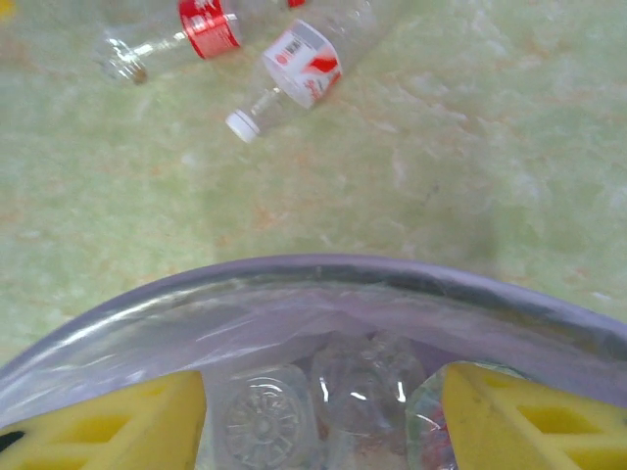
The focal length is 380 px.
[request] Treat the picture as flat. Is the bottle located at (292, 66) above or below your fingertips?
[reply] The bottle located at (292, 66) appears above the fingertips in the picture.
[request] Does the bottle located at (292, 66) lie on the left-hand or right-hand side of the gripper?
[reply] Easy: left.
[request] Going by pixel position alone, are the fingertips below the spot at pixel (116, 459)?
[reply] No.
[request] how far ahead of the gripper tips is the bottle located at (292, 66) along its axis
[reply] The bottle located at (292, 66) is 319mm ahead.
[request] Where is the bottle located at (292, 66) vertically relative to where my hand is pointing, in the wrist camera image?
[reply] Roughly 67mm up.
